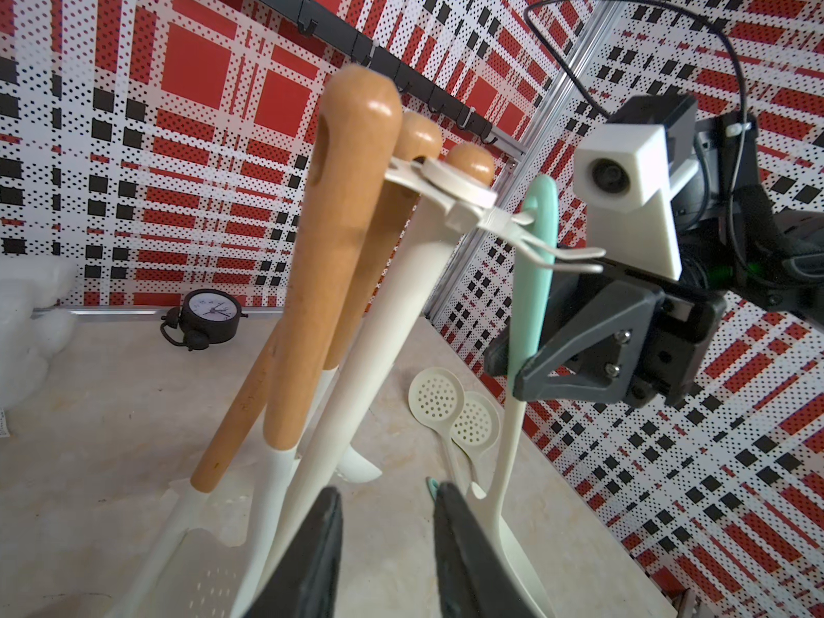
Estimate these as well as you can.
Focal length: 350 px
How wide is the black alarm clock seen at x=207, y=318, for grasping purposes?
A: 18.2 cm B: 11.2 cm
B
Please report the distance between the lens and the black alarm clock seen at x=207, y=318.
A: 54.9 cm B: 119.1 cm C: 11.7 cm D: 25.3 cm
A
